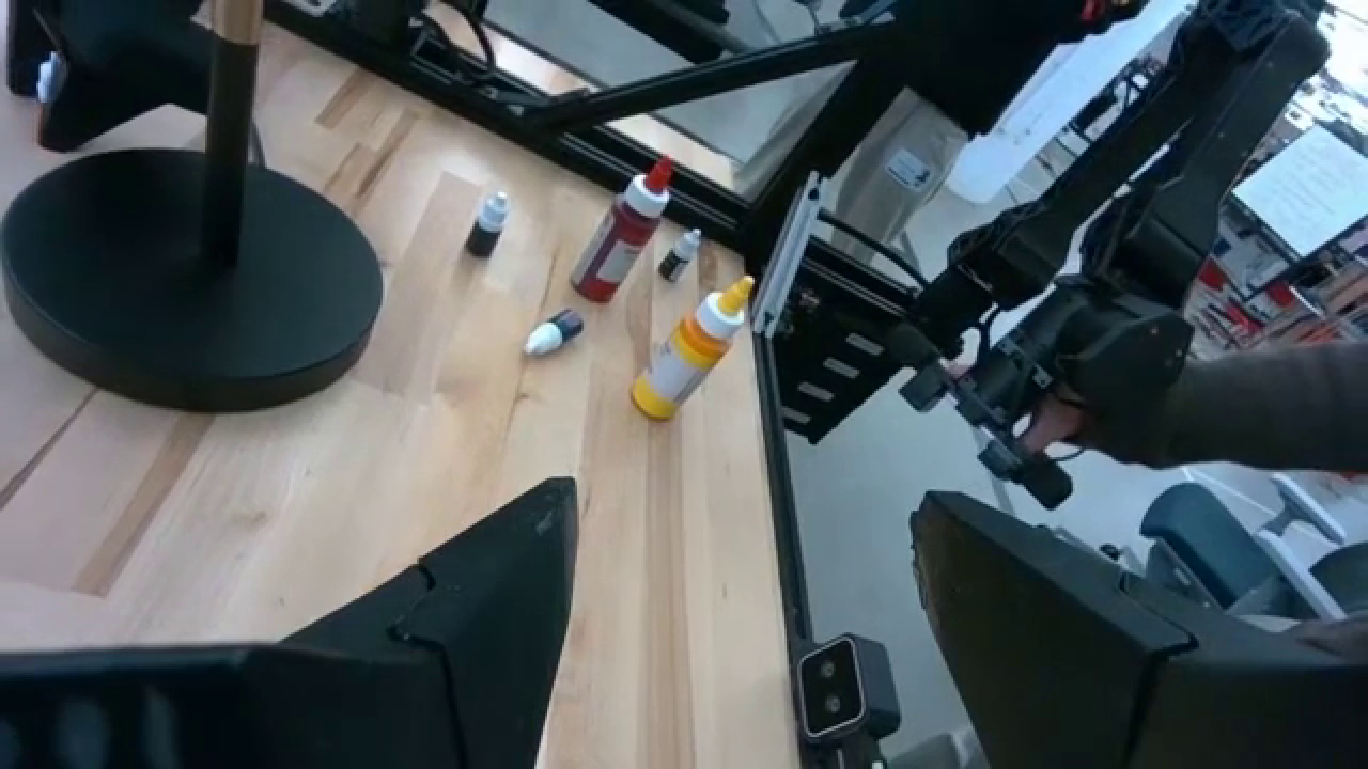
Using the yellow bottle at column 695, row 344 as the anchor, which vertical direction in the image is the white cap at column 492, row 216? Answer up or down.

up

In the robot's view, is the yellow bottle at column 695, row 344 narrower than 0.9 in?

no

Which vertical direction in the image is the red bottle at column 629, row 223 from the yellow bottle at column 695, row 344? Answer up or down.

up

